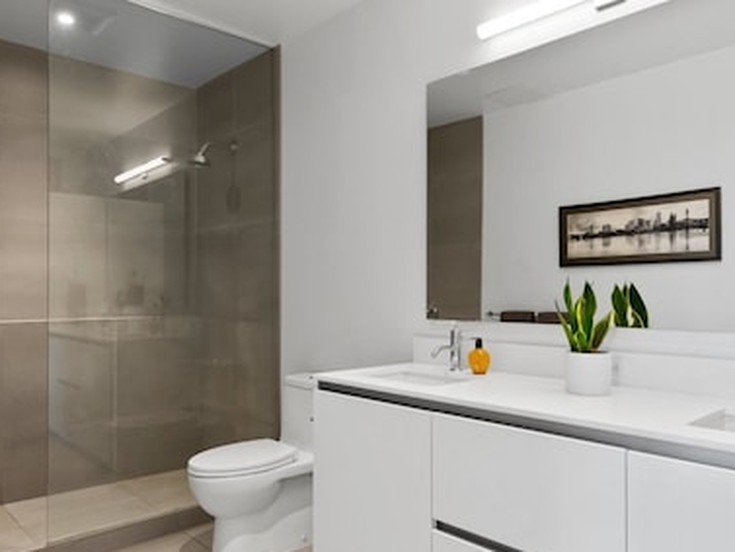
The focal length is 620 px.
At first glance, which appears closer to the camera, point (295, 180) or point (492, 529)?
point (492, 529)

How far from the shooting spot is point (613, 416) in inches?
55.6

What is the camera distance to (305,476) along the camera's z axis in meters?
2.70

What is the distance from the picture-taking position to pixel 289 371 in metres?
3.21

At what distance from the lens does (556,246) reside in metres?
2.06

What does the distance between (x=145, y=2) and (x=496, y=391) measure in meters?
2.39

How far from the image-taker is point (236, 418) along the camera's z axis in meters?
3.15

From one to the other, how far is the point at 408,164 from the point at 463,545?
1.54 meters

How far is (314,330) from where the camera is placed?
305cm

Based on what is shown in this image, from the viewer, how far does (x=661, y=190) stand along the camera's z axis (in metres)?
1.83

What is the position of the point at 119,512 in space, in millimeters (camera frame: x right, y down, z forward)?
(-1133, 1084, 2775)

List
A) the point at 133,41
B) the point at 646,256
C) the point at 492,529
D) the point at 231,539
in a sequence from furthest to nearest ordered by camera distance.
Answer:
the point at 133,41 > the point at 231,539 > the point at 646,256 > the point at 492,529

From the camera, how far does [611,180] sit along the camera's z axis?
1.94 metres

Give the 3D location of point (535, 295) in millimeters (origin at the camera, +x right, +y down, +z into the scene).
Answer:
(582, 71, 2120)

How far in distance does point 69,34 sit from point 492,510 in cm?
256

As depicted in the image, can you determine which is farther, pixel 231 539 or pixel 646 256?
pixel 231 539

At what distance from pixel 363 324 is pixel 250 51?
1.61m

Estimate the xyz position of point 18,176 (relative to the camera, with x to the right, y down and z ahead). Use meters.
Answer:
(-1.76, -0.49, 3.21)

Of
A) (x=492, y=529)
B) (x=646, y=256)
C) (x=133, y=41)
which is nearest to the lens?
(x=492, y=529)

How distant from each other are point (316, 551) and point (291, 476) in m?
0.54

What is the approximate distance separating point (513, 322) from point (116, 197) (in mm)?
1851

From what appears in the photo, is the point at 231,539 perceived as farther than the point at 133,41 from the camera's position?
No

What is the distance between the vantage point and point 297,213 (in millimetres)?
3206
